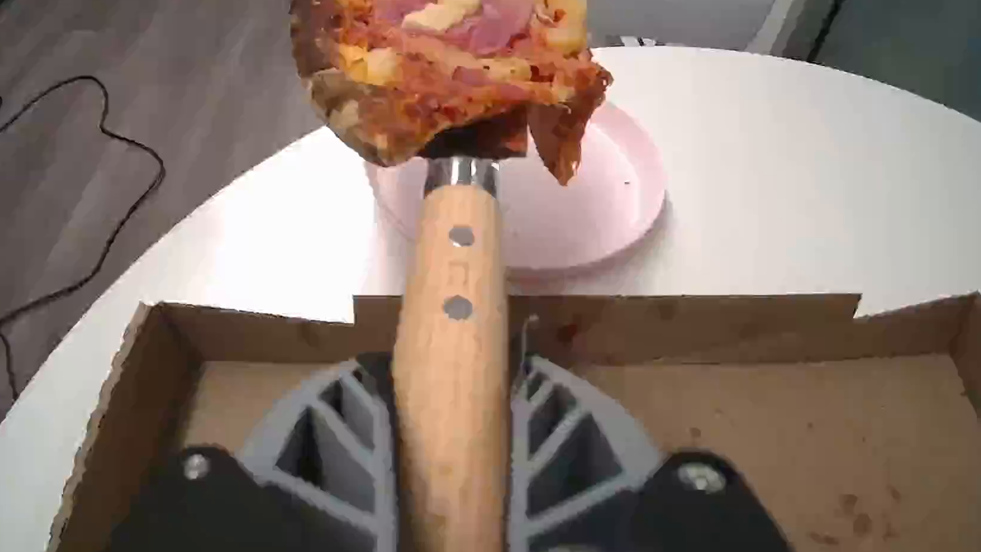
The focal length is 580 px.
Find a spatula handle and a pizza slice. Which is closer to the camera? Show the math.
Spatula handle: pixel (450, 341), depth ≈ 10.2 cm
Pizza slice: pixel (419, 43), depth ≈ 21.4 cm
Comparison: 10.2 < 21.4
Answer: spatula handle
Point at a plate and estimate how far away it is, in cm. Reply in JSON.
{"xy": [556, 227], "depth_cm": 33.6}
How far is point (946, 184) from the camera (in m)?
0.392
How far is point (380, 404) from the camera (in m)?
0.091
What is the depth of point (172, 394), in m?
0.244
